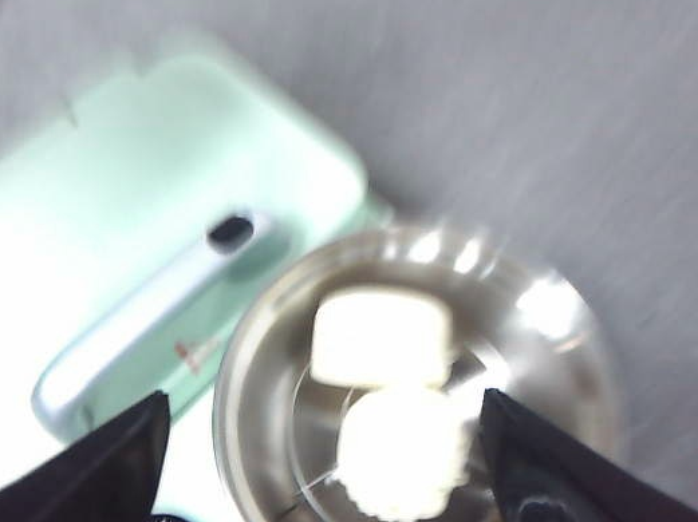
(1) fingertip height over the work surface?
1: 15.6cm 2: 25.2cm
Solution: 2
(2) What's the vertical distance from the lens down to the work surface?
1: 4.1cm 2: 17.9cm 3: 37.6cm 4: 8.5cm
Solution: 3
